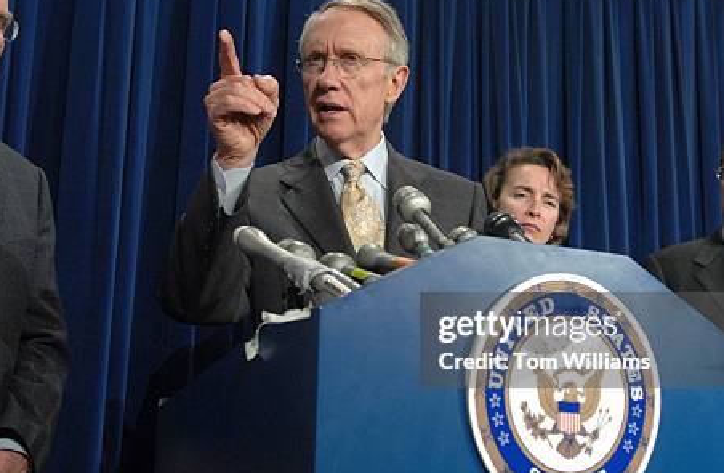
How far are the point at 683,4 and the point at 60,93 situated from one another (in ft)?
8.69

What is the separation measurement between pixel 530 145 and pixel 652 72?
769 mm

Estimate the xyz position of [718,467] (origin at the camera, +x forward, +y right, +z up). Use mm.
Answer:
(1042, 402, -260)

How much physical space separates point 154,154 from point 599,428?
1804 mm

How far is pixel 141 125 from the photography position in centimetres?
240

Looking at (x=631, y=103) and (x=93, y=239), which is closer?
(x=93, y=239)

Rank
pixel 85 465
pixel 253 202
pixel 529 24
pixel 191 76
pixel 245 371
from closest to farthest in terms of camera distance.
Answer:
pixel 245 371
pixel 253 202
pixel 85 465
pixel 191 76
pixel 529 24

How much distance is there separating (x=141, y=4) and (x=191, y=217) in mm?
1250

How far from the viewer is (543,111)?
3315mm

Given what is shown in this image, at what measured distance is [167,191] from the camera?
8.18ft

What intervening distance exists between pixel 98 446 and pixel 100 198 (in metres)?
0.62

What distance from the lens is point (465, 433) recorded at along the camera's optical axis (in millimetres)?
914

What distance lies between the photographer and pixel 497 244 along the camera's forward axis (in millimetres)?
976

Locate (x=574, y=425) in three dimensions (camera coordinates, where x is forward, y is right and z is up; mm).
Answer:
(955, 221, -197)

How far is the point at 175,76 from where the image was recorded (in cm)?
258

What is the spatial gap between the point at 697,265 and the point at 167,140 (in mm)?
1509

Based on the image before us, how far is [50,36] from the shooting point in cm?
242

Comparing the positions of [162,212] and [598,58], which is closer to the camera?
[162,212]

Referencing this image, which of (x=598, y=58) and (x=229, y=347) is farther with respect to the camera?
(x=598, y=58)

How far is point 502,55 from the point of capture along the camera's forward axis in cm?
326

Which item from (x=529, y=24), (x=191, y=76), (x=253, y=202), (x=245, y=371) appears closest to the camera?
(x=245, y=371)

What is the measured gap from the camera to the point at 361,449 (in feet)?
2.86

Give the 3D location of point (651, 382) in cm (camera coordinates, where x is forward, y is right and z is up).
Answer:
(100, 31, -16)
